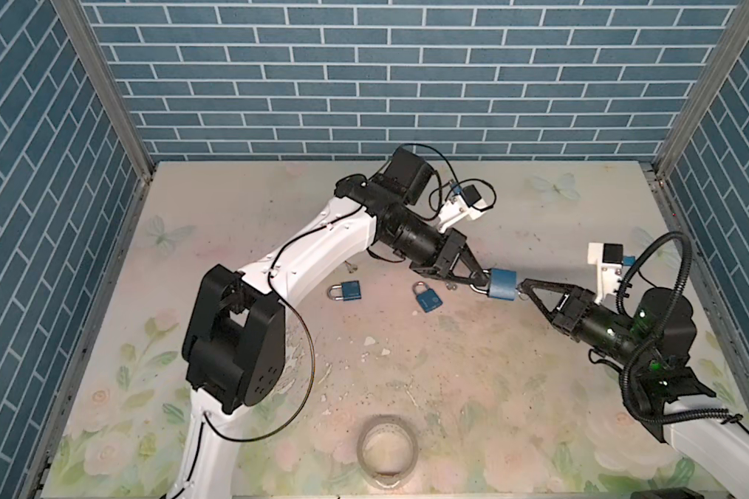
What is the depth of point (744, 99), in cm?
100.9
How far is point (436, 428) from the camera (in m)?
0.865
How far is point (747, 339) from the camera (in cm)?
100.5
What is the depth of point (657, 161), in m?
1.267
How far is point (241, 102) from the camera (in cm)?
114.0
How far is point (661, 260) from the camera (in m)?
1.081
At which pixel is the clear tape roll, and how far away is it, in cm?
(388, 447), 84.8 cm
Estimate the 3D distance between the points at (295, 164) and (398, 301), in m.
0.436
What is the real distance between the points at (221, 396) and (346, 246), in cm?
20.9
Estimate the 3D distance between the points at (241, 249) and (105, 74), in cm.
42.9
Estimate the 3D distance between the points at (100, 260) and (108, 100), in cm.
32.6
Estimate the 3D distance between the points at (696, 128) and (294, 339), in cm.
94.1
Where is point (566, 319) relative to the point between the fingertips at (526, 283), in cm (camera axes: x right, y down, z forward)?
2.9, 3.7, -9.2
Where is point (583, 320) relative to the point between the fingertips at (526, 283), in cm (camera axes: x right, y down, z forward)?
5.8, 4.1, -7.7
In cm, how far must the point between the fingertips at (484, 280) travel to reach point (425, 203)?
14.6
